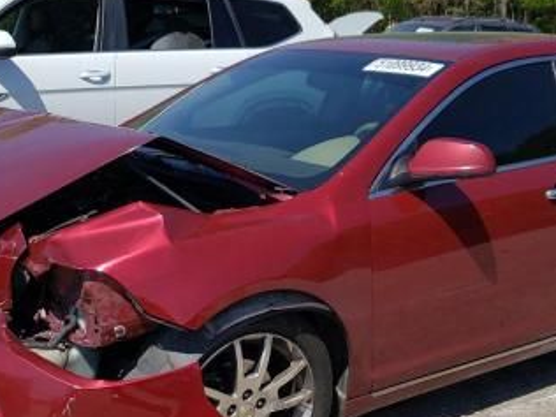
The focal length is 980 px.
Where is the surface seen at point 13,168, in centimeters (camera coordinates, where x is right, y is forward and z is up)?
(-90, 338, 14)

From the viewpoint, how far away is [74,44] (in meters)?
7.55

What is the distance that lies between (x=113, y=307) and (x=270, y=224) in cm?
66

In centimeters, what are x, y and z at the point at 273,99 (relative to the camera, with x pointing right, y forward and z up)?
(-2, 446, 49)

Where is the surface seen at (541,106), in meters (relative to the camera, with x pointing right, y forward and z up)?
(1.16, 4.32, 0.45)

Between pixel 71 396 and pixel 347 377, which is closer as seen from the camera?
pixel 71 396

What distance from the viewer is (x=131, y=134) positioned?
3.41 metres

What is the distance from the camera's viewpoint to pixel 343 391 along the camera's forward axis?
365cm

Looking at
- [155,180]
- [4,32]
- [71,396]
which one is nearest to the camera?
[71,396]

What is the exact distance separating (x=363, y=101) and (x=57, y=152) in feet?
4.46

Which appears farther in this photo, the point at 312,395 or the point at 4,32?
the point at 4,32

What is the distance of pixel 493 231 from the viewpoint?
3.97 metres

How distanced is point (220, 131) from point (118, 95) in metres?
3.41

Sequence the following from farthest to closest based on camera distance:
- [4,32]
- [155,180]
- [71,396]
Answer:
[4,32], [155,180], [71,396]

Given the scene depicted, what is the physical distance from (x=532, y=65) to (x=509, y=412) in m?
1.57

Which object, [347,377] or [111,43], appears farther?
[111,43]

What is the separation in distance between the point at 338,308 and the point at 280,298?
28cm

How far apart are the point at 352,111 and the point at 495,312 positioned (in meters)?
1.03

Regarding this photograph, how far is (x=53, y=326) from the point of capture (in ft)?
10.1

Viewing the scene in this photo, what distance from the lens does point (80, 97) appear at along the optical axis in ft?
24.4

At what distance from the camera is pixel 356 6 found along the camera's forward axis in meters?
44.7

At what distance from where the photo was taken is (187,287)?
3090 millimetres

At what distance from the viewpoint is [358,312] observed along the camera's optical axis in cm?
359
